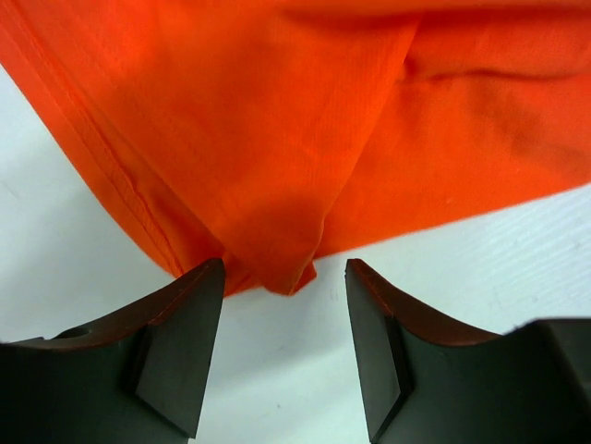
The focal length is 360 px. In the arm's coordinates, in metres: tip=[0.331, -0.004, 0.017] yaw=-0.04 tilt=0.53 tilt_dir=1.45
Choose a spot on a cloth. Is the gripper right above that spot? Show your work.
Cloth: at (270, 136)
Where the gripper would land: (284, 261)
Error right in the image ≈ -0.004 m
Error up in the image ≈ 0.050 m
Image right, in the arm's axes = (cos(yaw), sin(yaw)) = (cos(-0.04), sin(-0.04)) = (0.999, -0.040)
Image up, in the arm's axes = (-sin(yaw), cos(yaw)) = (0.040, 0.999)
Move = error right × image right + error up × image up = -0.004 × (0.999, -0.040) + 0.050 × (0.040, 0.999) = (-0.002, 0.050) m
New position = tip + move = (0.331, -0.004) + (-0.002, 0.050) = (0.329, 0.046) m
Length of the move = √((-0.002)² + 0.050²) = 0.050 m
Lined up (within 0.02 m)? 0.050 ≥ 0.02, so no
